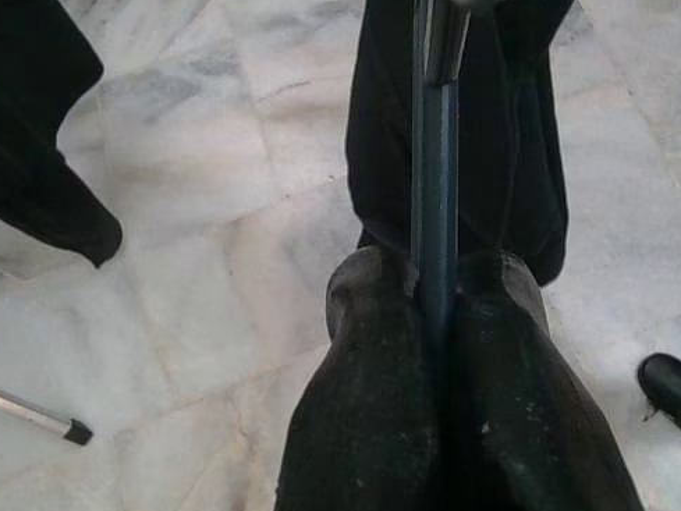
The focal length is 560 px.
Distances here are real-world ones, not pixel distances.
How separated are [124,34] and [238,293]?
0.569 m

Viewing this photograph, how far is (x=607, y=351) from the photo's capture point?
2.371 feet

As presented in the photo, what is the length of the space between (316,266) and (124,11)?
0.648 m

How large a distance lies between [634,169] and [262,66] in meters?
0.633

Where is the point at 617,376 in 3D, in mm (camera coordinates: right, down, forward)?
(363, 159, 710)

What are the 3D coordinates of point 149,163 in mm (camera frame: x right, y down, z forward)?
(-315, -152, 959)

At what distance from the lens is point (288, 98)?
0.957m

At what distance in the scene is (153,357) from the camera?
84.0cm

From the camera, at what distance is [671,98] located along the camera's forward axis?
84.2 cm

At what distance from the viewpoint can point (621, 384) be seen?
2.314ft

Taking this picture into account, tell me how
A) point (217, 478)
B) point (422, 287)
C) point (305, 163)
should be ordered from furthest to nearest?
point (305, 163), point (217, 478), point (422, 287)

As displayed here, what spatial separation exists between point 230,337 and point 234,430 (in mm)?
131

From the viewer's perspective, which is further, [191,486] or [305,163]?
[305,163]

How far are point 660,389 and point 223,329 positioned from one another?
59.8 centimetres

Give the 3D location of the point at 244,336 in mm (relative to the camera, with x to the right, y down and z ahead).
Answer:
(-138, 118, 830)

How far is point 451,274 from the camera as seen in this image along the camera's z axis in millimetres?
82

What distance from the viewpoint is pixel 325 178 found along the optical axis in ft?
2.940

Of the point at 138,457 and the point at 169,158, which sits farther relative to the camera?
the point at 169,158

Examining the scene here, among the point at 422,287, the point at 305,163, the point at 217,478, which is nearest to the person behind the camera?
the point at 422,287

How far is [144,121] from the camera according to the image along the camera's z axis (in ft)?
3.249

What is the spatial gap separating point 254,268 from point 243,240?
50mm

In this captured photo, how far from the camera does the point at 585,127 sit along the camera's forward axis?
85.2 cm

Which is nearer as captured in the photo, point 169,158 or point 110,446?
point 110,446
